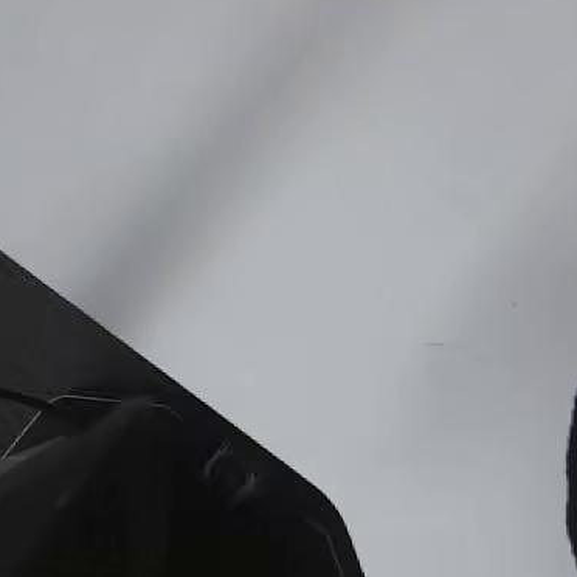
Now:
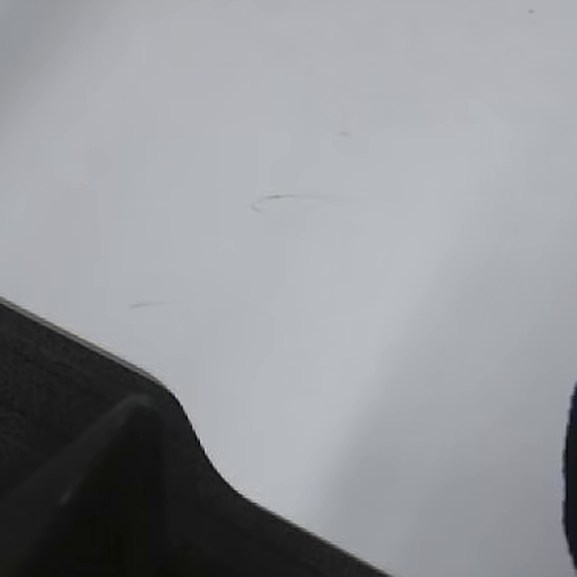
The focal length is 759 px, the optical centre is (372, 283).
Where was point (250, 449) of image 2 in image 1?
[390, 573]
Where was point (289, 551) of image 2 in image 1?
hidden
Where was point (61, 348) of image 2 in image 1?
hidden
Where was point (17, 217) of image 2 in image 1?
[224, 340]
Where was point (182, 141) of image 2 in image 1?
[359, 285]
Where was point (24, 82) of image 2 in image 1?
[232, 210]
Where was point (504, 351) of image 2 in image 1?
out of view
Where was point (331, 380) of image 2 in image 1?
[460, 528]
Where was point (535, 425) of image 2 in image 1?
out of view
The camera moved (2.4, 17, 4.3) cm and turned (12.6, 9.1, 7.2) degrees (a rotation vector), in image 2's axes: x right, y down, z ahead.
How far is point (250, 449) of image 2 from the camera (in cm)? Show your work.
Same point in image 1: (390, 573)
Lens distortion: small
With the camera's turn undone = (390, 573) rotated by (-12.6, -9.1, -7.2) degrees = (316, 790)
Disparity in y = 790 − 449 = 341 px
Pixels from centre = 790 − 283 = 507 px
Depth = (focal length × move down − pixels from centre × move ahead) / disparity = (759 × 17 − 507 × 4.3) / 341 = (12903 − 2180.1) / 341 = 10722.9 / 341 = 31.4 cm
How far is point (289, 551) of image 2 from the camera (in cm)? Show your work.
Same point in image 1: hidden, so can't triangulate
Depth ≈ 100.9 cm
